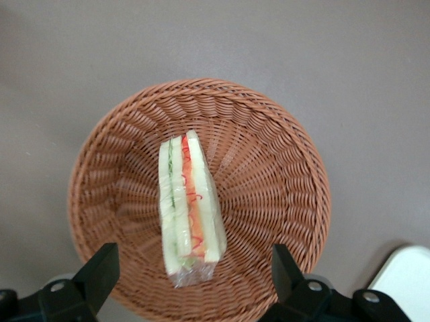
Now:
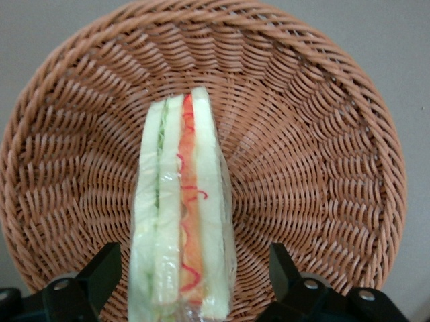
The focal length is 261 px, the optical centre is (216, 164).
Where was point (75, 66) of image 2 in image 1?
[113, 127]
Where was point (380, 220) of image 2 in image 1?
[315, 202]
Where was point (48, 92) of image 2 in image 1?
[97, 145]
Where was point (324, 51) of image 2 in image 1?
[264, 104]
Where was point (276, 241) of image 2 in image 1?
[255, 226]
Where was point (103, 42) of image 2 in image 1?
[130, 112]
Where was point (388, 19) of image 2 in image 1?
[308, 71]
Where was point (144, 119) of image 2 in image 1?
[156, 153]
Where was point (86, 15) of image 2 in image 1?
[111, 89]
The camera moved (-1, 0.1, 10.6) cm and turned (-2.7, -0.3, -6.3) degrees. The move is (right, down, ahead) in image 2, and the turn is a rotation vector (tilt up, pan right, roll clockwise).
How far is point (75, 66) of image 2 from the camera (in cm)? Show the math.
Same point in image 1: (113, 127)
Lens distortion: small
Without the rotation = (113, 127) rotated by (2.7, 0.3, 6.3) degrees = (119, 103)
Disparity in x = 119 - 75 = 44 px
Pixels from centre = 119 - 216 = -97 px
Depth = (focal length * move right - pixels from centre * move ahead) / disparity = (261 * (-1) - (-97) * 10.6) / 44 = (-261 - (-1028.2)) / 44 = 767.2 / 44 = 17.4 cm
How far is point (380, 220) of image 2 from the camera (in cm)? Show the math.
Same point in image 1: (315, 202)
Lens distortion: small
Without the rotation = (315, 202) rotated by (2.7, 0.3, 6.3) degrees = (312, 200)
Disparity in x = 312 - 380 = -68 px
Pixels from centre = 312 - 216 = 96 px
Depth = (focal length * move right - pixels from centre * move ahead) / disparity = (261 * (-1) - 96 * 10.6) / (-68) = (-261 - 1017.6) / (-68) = -1278.6 / (-68) = 18.8 cm
